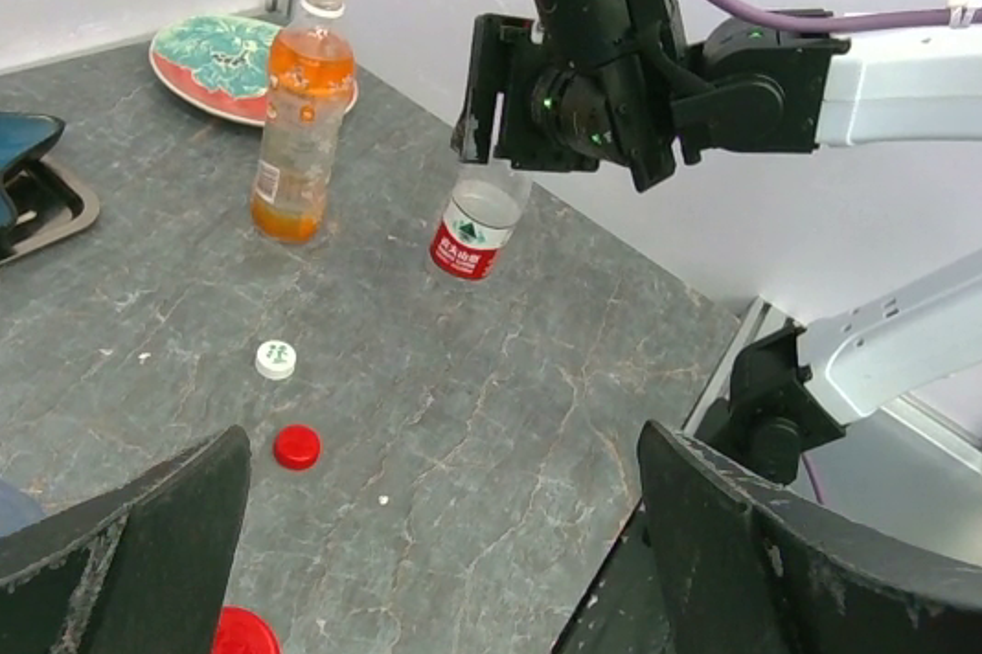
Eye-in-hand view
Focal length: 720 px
Say the white cap seen at (276,360) is blown rightward. Does it drift toward the middle or the edge of the image? The middle.
Tearing strips off a print of this image starting at its bottom, which of the white cap seen at (276,360) or the orange-liquid bottle seen at (313,61) is torn away first? The white cap.
If you cropped rows off the top of the photo one at a time, which of the orange-liquid bottle seen at (313,61) or the white cap seen at (276,360) would disappear first? The orange-liquid bottle.
After a vertical cut through the gripper's center, which piece, left or right, should I keep to hold on to the orange-liquid bottle seen at (313,61)? Left.
